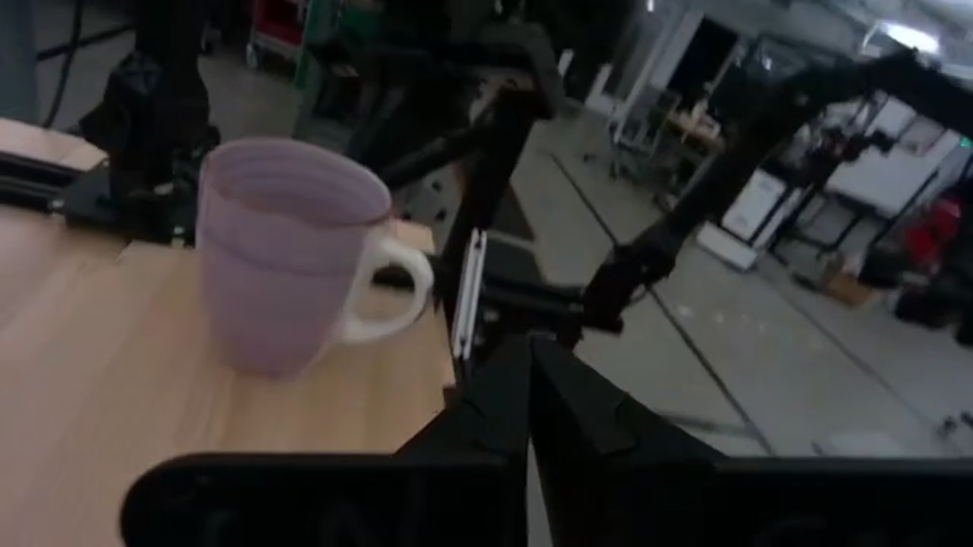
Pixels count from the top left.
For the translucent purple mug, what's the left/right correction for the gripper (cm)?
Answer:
left by 9.5 centimeters
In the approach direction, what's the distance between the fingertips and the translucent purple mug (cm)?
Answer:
10.8 centimeters
